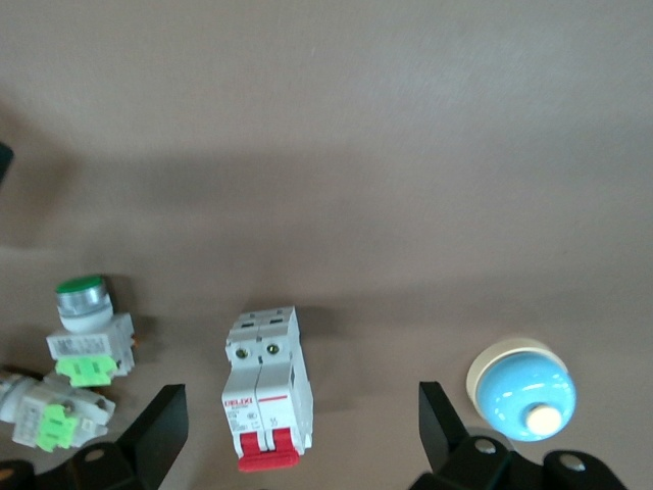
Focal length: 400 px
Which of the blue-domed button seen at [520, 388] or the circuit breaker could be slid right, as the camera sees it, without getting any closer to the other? The blue-domed button.
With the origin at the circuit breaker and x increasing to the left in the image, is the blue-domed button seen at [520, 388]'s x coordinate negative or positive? Negative.
